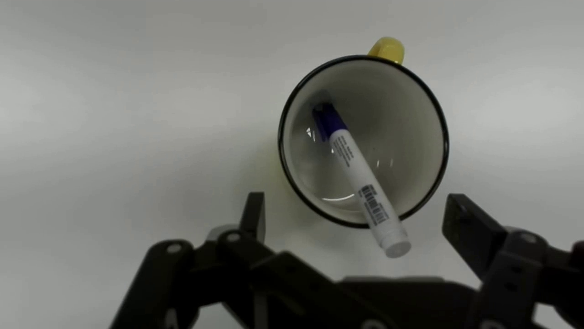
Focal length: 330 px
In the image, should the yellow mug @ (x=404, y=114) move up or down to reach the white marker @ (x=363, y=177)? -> down
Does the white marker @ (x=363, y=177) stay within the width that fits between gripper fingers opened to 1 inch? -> Yes
